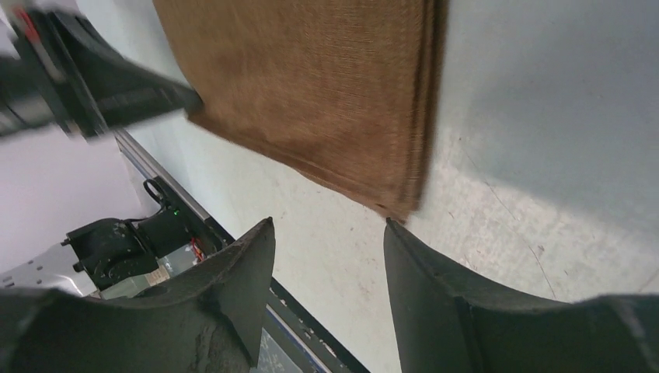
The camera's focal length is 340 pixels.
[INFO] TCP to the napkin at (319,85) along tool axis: 8.4 cm
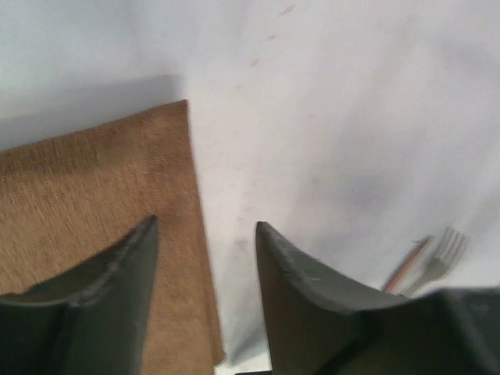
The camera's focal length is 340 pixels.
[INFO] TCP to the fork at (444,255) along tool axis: 10.9 cm
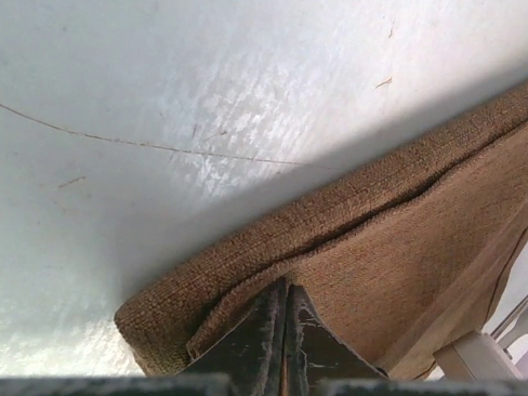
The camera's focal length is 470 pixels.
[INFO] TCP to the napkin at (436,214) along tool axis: 3.2 cm
